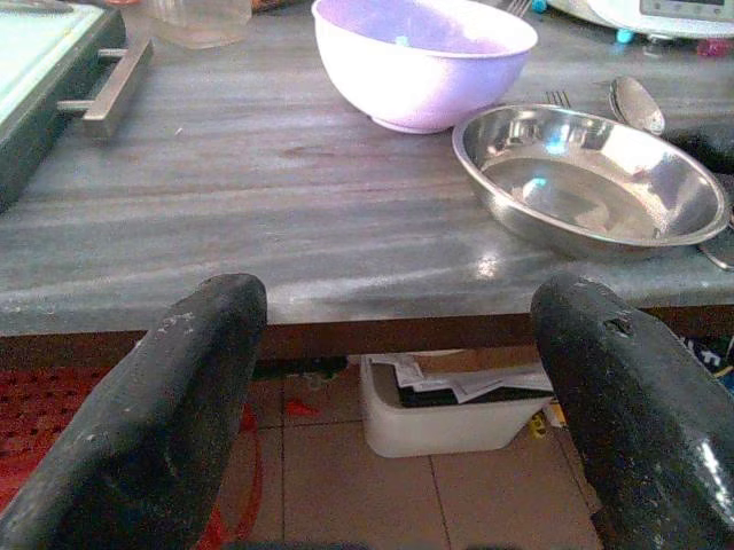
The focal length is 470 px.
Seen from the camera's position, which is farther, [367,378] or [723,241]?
[367,378]

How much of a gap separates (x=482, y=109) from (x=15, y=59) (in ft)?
0.923

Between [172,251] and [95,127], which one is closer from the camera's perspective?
[172,251]

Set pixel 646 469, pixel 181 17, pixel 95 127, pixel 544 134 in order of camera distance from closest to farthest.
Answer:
pixel 646 469
pixel 95 127
pixel 544 134
pixel 181 17

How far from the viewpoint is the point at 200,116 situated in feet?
0.936

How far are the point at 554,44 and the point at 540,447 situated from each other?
73.2cm

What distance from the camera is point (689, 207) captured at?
0.236 meters

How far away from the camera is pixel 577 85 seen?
0.400 meters

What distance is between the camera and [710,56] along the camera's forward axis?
52.2 centimetres

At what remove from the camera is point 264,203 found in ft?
0.738

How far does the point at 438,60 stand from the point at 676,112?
0.261 m

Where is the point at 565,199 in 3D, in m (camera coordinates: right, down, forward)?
(0.110, -0.040, 0.253)

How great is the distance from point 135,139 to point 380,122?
0.472ft

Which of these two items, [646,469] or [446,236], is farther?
[446,236]

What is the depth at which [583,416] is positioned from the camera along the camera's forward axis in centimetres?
7.9

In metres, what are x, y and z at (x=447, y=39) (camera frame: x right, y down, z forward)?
(0.057, -0.168, 0.327)

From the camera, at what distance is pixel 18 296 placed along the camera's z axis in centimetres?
16.8

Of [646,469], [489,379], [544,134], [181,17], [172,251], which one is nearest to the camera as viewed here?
[646,469]

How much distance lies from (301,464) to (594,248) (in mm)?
743

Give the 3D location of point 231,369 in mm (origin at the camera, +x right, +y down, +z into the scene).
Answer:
(-24, 17, 79)

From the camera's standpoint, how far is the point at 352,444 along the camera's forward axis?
2.800 feet

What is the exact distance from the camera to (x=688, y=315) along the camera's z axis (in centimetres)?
22.5

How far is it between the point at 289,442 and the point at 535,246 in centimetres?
73.6
